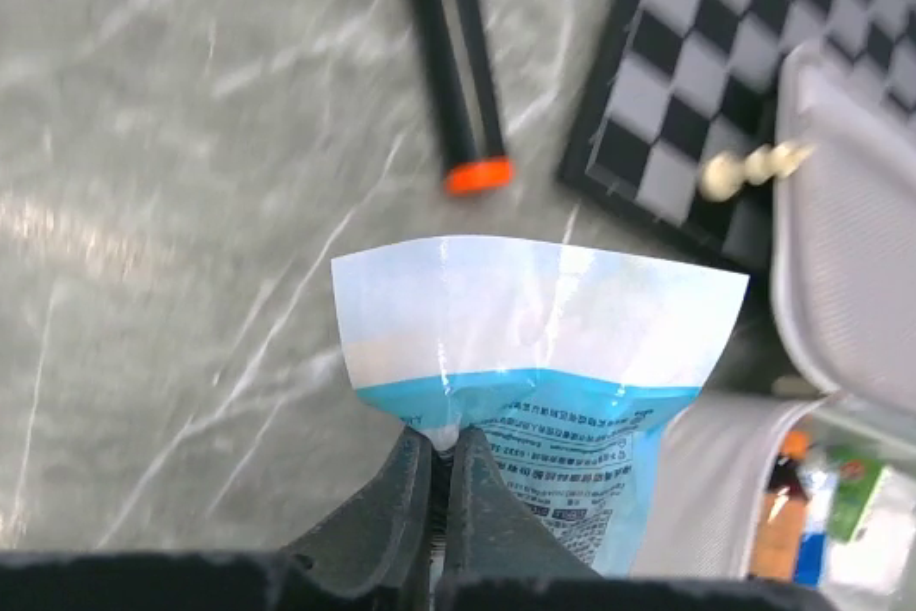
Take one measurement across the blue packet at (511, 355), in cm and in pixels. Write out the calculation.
True size ≈ 8.3 cm
Edges: (333, 279), (668, 422)
Size in the image = √((668 − 333)² + (422 − 279)²) = 364 px
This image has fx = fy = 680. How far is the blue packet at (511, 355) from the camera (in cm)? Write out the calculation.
Depth = focal length × true size ÷ size in the image = 680 × 8.3 ÷ 364 = 15.5 cm
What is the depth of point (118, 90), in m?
0.279
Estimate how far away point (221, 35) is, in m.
0.297
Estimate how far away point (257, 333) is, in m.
0.306
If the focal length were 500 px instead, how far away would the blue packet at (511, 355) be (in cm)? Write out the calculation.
Depth = focal length × true size ÷ size in the image = 500 × 8.3 ÷ 364 = 11.4 cm
